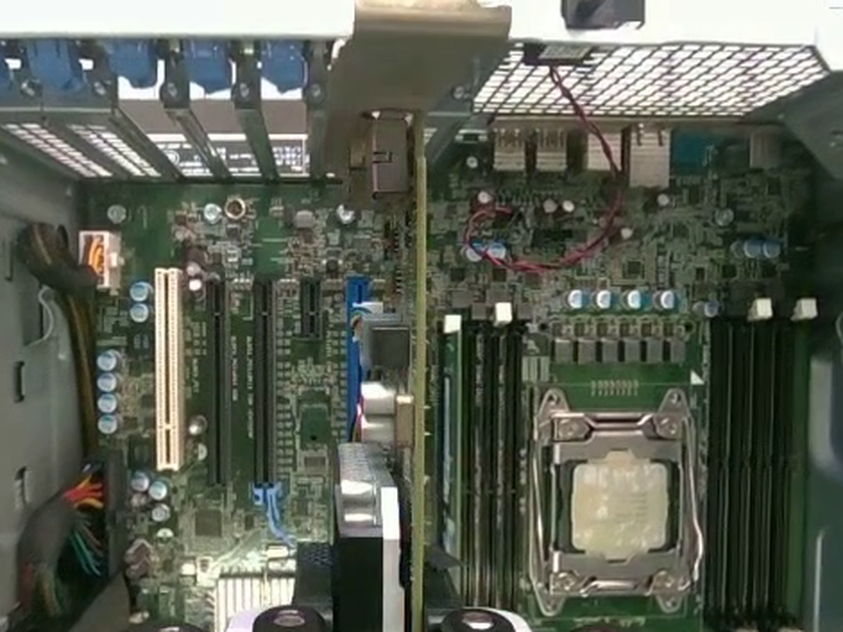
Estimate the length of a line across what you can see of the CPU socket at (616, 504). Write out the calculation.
Real size ~ 8.3 cm
Endpoints: (616, 412), (616, 595)
Size in the image = 595 - 412 = 183 px
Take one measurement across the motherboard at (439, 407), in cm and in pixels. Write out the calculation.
Real size ~ 31.5 cm
Endpoints: (99, 400), (802, 415)
Size in the image = sqrt((802 - 99)**2 + (415 - 400)**2) = 703 px
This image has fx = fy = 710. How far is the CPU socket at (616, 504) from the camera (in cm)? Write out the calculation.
Distance = focal length * real size / size in the image = 710 * 8.3 / 183 = 32.2 cm
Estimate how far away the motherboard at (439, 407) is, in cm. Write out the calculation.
Distance = focal length * real size / size in the image = 710 * 31.5 / 703 = 31.8 cm
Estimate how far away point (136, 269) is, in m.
0.309
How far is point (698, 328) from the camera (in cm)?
31.7
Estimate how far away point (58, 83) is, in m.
0.191
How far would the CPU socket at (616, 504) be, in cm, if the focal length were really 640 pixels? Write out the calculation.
Distance = focal length * real size / size in the image = 640 * 8.3 / 183 = 29.0 cm
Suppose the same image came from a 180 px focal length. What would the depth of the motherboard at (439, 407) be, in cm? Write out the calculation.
Distance = focal length * real size / size in the image = 180 * 31.5 / 703 = 8.1 cm
